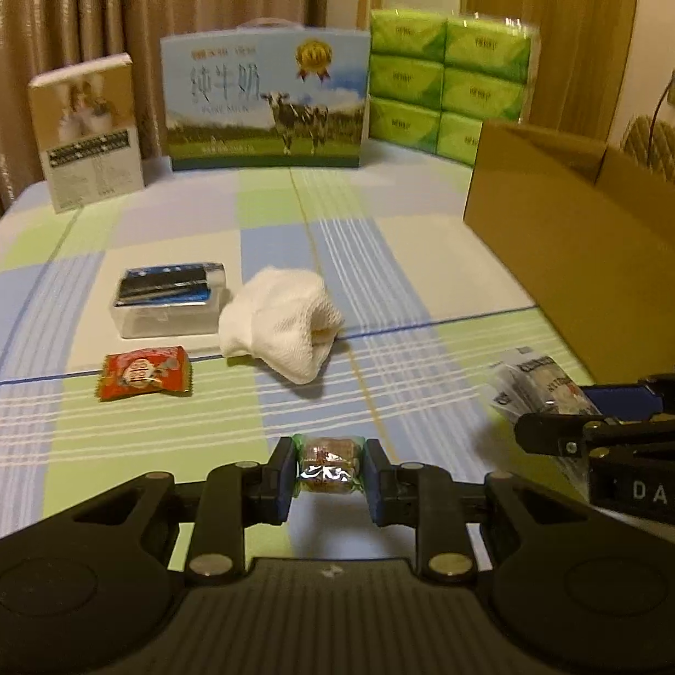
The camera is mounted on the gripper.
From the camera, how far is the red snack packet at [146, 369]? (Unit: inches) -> 10.0 in
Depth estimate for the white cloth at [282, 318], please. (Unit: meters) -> 0.248 m
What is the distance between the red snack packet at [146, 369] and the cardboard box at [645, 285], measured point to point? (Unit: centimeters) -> 34.1 cm
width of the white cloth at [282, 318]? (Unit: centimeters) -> 8.0 cm
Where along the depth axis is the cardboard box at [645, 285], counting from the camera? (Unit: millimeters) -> 215 mm
